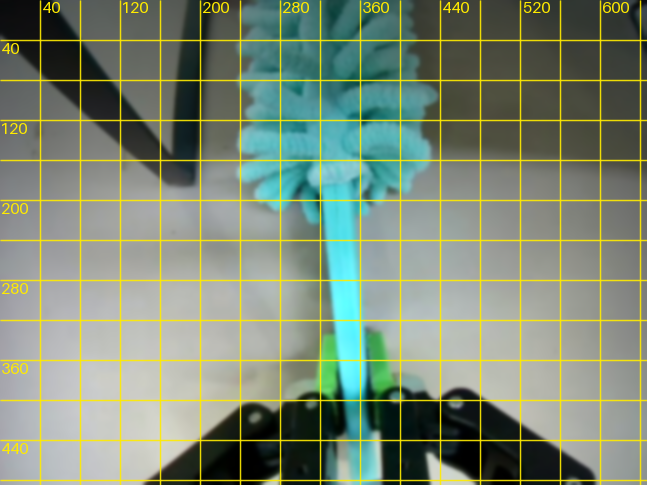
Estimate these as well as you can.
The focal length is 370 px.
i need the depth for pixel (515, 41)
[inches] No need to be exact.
roughly 7 inches
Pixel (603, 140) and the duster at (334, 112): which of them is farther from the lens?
pixel (603, 140)
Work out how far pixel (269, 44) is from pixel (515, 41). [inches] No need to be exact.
roughly 7 inches
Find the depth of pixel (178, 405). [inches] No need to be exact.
roughly 6 inches
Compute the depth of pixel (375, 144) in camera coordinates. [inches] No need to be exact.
roughly 4 inches
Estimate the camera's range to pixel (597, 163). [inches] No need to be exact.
roughly 8 inches
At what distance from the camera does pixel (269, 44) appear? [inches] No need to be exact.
roughly 4 inches
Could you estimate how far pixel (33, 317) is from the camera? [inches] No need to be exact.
roughly 5 inches
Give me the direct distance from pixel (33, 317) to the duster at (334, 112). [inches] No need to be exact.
roughly 7 inches
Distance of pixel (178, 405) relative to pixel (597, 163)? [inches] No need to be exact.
roughly 11 inches
